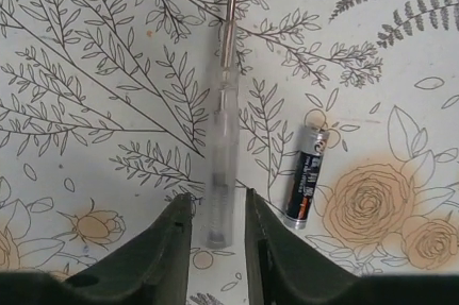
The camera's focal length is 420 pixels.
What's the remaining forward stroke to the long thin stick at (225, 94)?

Roughly 1.5 inches

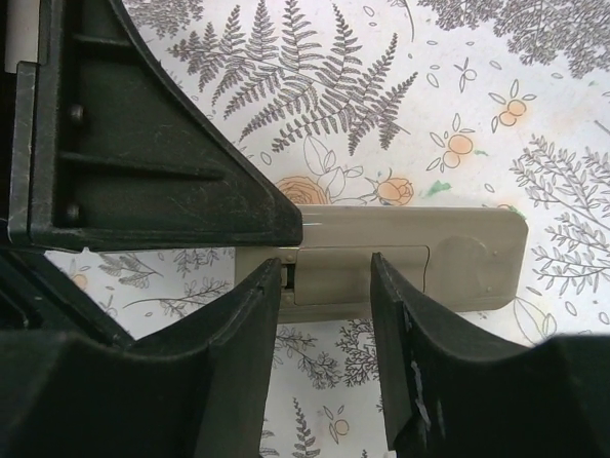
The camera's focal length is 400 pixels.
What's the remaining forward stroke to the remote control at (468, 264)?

Roughly 0.7 inches

